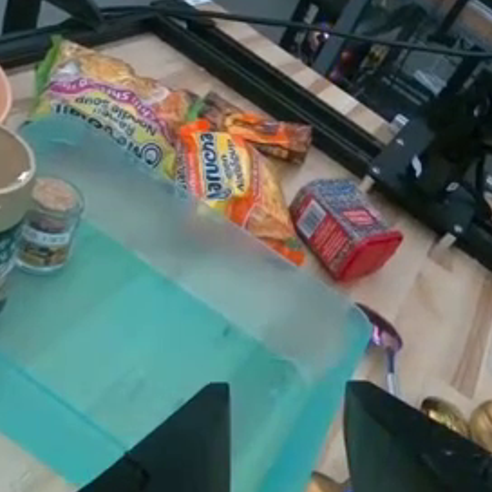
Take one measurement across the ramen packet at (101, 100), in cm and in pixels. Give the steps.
Physical span ≈ 12.0 cm
Endpoints: (37, 74), (176, 131)
Span in pixels = √((176 − 37)² + (131 − 74)²) = 150 px
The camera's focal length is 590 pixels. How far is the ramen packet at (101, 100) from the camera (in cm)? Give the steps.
Distance from the camera = focal length × physical span / span in pixels = 590 × 12.0 / 150 = 47.2 cm
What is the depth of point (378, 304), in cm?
51.7
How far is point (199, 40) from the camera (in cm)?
68.8
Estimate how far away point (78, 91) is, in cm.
46.1
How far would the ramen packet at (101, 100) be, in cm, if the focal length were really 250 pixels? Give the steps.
Distance from the camera = focal length × physical span / span in pixels = 250 × 12.0 / 150 = 20.0 cm
